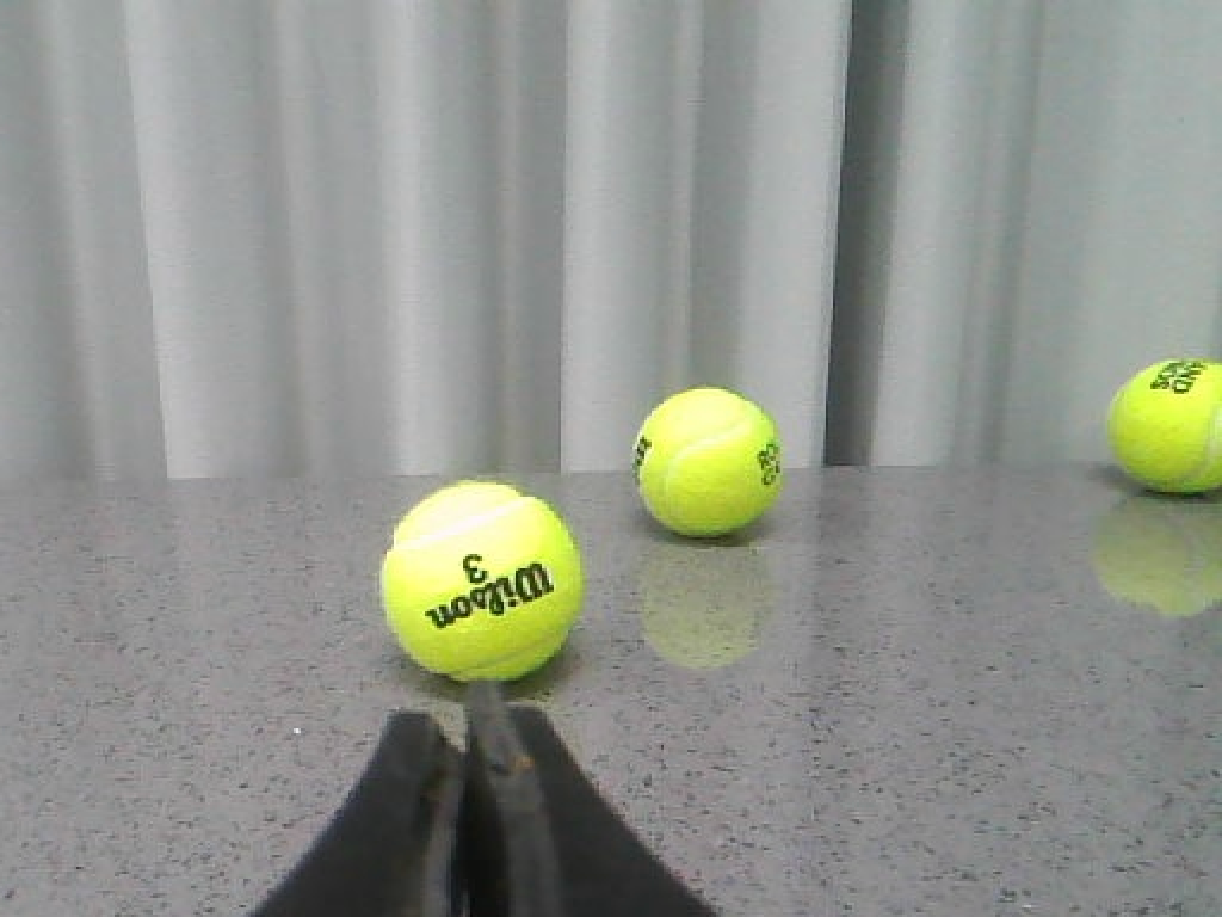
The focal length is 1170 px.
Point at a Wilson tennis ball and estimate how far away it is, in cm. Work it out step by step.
Location: (1165, 411)
Edges: (1164, 361), (1164, 490)
Size in pixels = 490 - 361 = 129 px
Actual size ≈ 6.3 cm
Depth = focal length × actual size / size in pixels = 1170 × 6.3 / 129 = 57.1 cm
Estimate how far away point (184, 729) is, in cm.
37.8
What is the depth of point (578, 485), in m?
0.649
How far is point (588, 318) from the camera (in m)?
0.649
